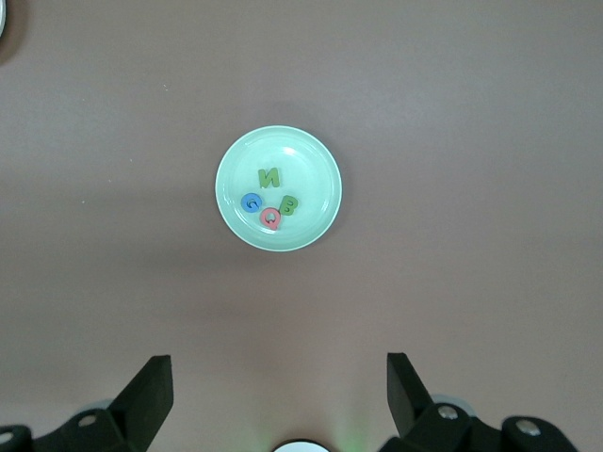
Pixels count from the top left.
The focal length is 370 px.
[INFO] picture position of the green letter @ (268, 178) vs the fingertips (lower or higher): Higher.
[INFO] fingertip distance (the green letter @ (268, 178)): 45 centimetres.
